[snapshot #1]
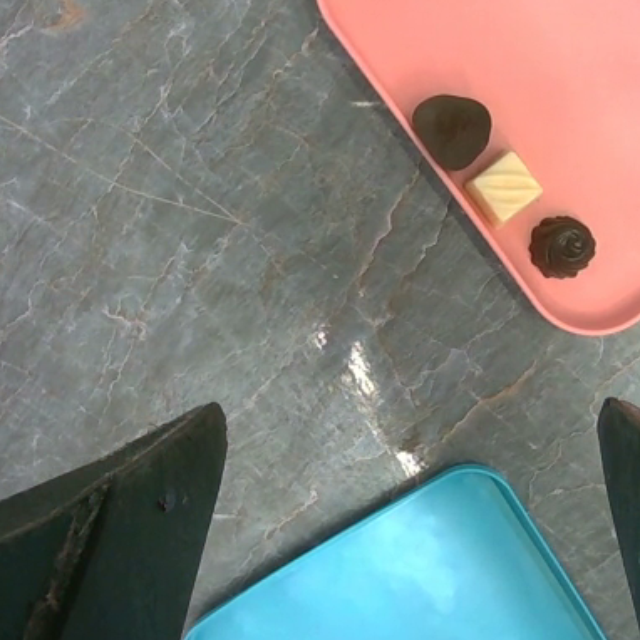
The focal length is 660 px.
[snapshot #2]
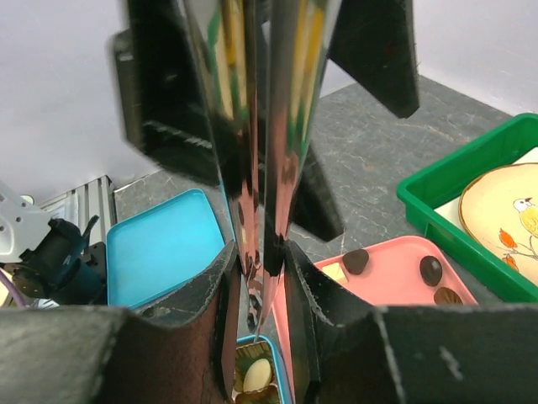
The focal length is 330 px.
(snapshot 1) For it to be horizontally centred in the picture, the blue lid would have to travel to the left.
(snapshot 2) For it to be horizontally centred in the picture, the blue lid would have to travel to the right.
